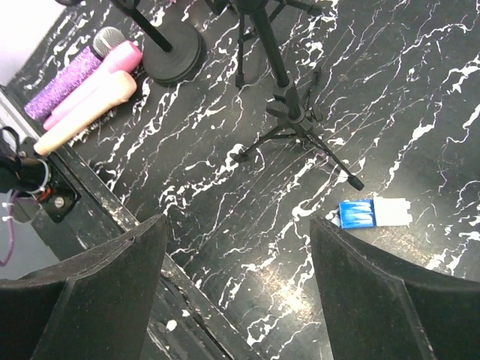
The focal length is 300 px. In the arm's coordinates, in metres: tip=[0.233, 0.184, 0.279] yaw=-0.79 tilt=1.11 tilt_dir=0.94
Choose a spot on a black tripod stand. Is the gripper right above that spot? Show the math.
Black tripod stand: pixel (289, 112)
Where the gripper would land: (300, 239)
Gap right in the picture ≈ 0.008 m, ignoring height (the point only appears left of the landing spot because of the viewpoint)
Gap up in the picture ≈ 0.123 m
Picture right, in the arm's axes = (cos(yaw), sin(yaw)) = (cos(-0.79), sin(-0.79)) = (0.704, -0.710)
Picture up, in the arm's axes = (-sin(yaw), cos(yaw)) = (0.710, 0.704)
Move = gap right * picture right + gap up * picture up = 0.008 * (0.704, -0.710) + 0.123 * (0.710, 0.704) = (0.093, 0.081) m
New position = tip + move = (0.233, 0.184) + (0.093, 0.081) = (0.326, 0.265) m
Length of the move = sqrt(0.093^2 + 0.081^2) = 0.123 m
Lined up (within 0.02 m)? 0.123 >= 0.02, so no
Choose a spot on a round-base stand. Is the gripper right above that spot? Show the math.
Round-base stand: pixel (176, 52)
Where the gripper would land: (300, 239)
Gap right in the picture ≈ -0.189 m
Gap up in the picture ≈ 0.307 m
Picture right, in the arm's axes = (cos(yaw), sin(yaw)) = (cos(-0.79), sin(-0.79)) = (0.704, -0.710)
Picture up, in the arm's axes = (-sin(yaw), cos(yaw)) = (0.710, 0.704)
Move = gap right * picture right + gap up * picture up = -0.189 * (0.704, -0.710) + 0.307 * (0.710, 0.704) = (0.085, 0.350) m
New position = tip + move = (0.233, 0.184) + (0.085, 0.350) = (0.318, 0.534) m
Length of the move = sqrt(0.085^2 + 0.350^2) = 0.360 m
Lined up (within 0.02 m)? 0.360 >= 0.02, so no
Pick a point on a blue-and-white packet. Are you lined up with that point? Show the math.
Blue-and-white packet: pixel (373, 212)
Where the gripper would land: (300, 239)
Gap right in the picture ≈ 0.089 m
Gap up in the picture ≈ 0.029 m
Picture right, in the arm's axes = (cos(yaw), sin(yaw)) = (cos(-0.79), sin(-0.79)) = (0.704, -0.710)
Picture up, in the arm's axes = (-sin(yaw), cos(yaw)) = (0.710, 0.704)
Move = gap right * picture right + gap up * picture up = 0.089 * (0.704, -0.710) + 0.029 * (0.710, 0.704) = (0.083, -0.043) m
New position = tip + move = (0.233, 0.184) + (0.083, -0.043) = (0.316, 0.141) m
Length of the move = sqrt(0.083^2 + (-0.043)^2) = 0.093 m
Lined up (within 0.02 m)? 0.093 >= 0.02, so no
